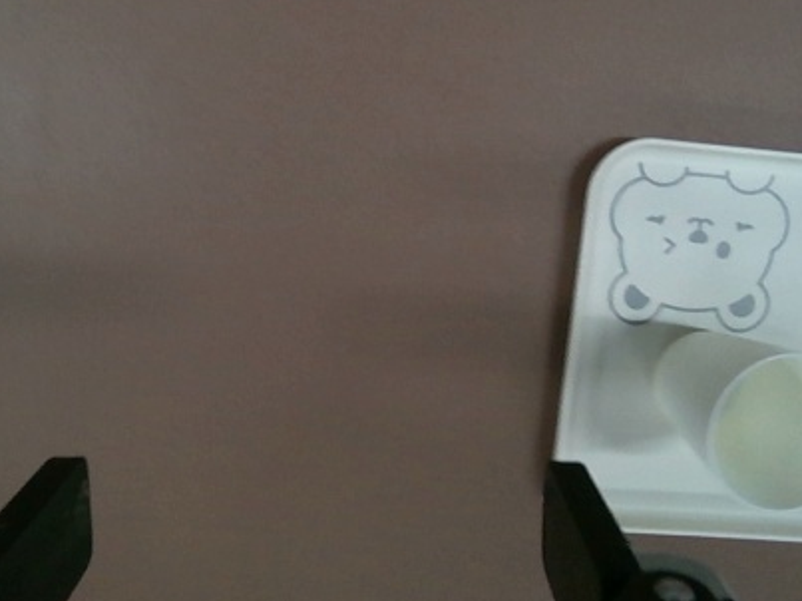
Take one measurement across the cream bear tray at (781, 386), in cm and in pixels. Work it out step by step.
Physical size ≈ 22.1 cm
Edges: (772, 537), (796, 156)
Size in the image = √((796 − 772)² + (537 − 156)²) = 382 px
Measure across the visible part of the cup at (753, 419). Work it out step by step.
Physical size ≈ 7.0 cm
Edges: (735, 492), (772, 347)
Size in the image = √((772 − 735)² + (492 − 347)²) = 150 px
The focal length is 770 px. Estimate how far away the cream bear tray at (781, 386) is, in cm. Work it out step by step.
Depth = focal length × physical size ÷ size in the image = 770 × 22.1 ÷ 382 = 44.5 cm
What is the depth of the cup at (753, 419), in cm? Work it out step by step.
Depth = focal length × physical size ÷ size in the image = 770 × 7.0 ÷ 150 = 35.9 cm
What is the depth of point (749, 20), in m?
0.421
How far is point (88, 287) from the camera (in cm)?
41.4
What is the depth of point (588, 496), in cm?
13.2
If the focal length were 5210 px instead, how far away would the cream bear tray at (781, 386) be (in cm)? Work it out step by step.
Depth = focal length × physical size ÷ size in the image = 5210 × 22.1 ÷ 382 = 301.4 cm
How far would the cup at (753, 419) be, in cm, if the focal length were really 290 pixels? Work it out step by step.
Depth = focal length × physical size ÷ size in the image = 290 × 7.0 ÷ 150 = 13.5 cm
